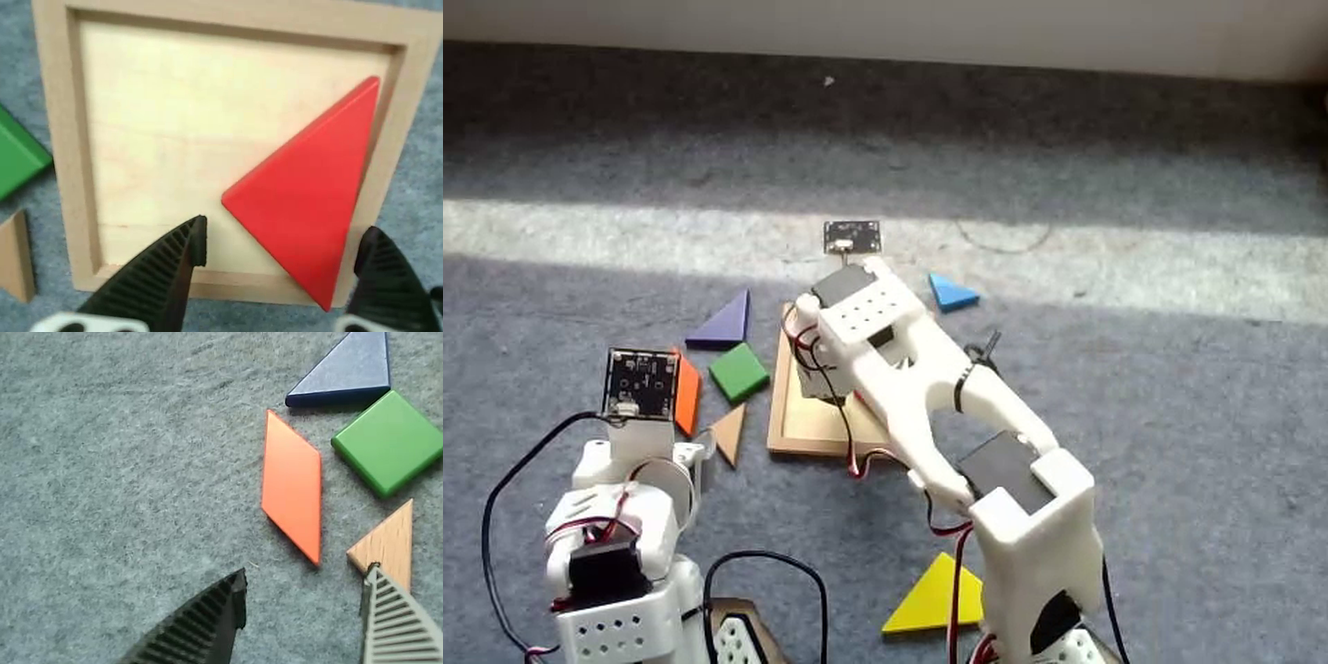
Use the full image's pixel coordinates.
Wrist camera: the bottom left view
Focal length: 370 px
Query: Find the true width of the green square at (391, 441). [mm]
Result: 36mm
